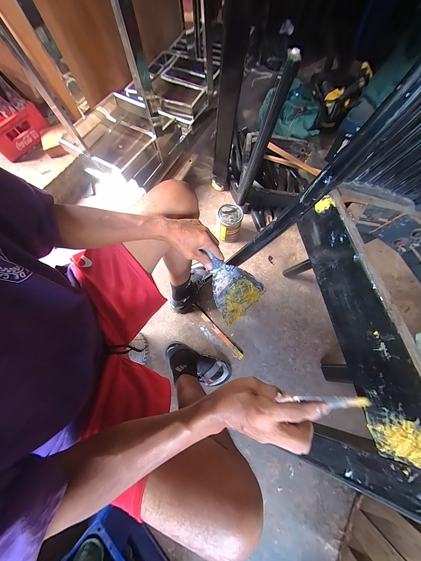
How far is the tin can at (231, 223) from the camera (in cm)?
78.0
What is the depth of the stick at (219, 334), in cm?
70.2
